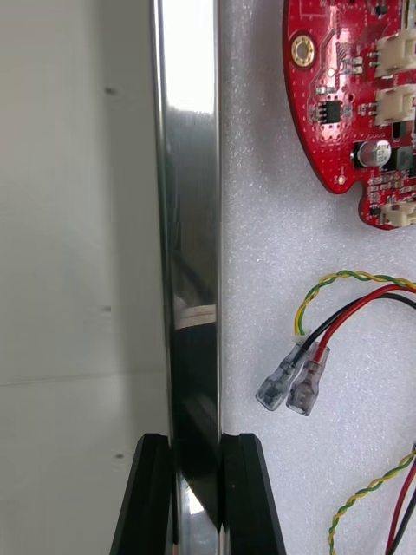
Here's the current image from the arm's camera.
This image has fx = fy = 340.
<question>Check which of pixel [243, 200] and pixel [248, 405] is farther from the camera.
A: pixel [248, 405] B: pixel [243, 200]</question>
<answer>A</answer>
<question>Is pixel [386, 453] nearer to the point the photo was taken from than pixel [321, 315]?
A: Yes B: No</question>
<answer>B</answer>
<question>Is the distance from the camera to pixel [401, 343] greater than the distance to pixel [27, 433]?
A: No B: Yes</question>
<answer>B</answer>
<question>Give the 3D distance separating pixel [401, 343] and pixel [86, 165].
A: 142 centimeters B: 32 centimeters C: 15 centimeters D: 68 centimeters</question>
<answer>C</answer>
